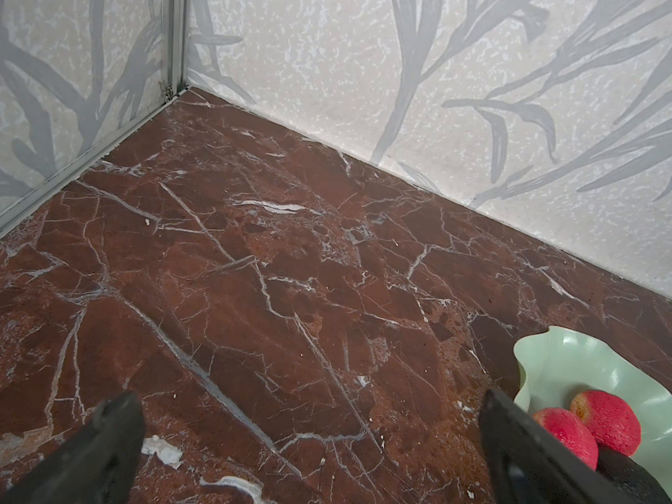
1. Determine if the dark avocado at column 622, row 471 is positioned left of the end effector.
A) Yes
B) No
B)
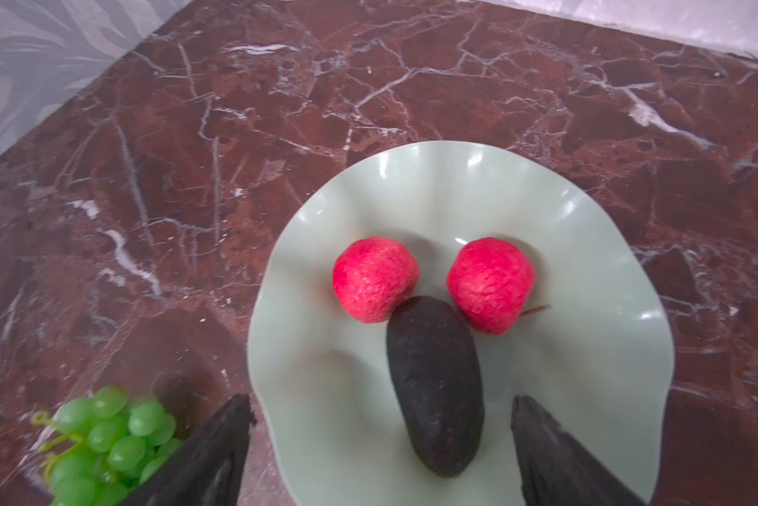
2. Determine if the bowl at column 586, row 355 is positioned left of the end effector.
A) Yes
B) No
B)
